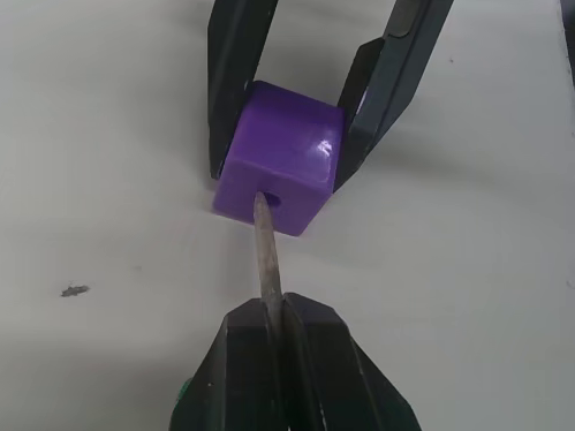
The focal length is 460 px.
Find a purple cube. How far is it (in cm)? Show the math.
Position in the image: (280, 153)
Endpoints: (269, 203), (305, 97)
Apparent size = √((305 - 269)² + (203 - 97)²) = 112 px
Real size ≈ 3.2 cm
Depth = focal length · real size / apparent size = 460 · 3.2 / 112 = 13.1 cm
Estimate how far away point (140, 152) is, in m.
0.148
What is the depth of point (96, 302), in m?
0.128
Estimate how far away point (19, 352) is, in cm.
12.1
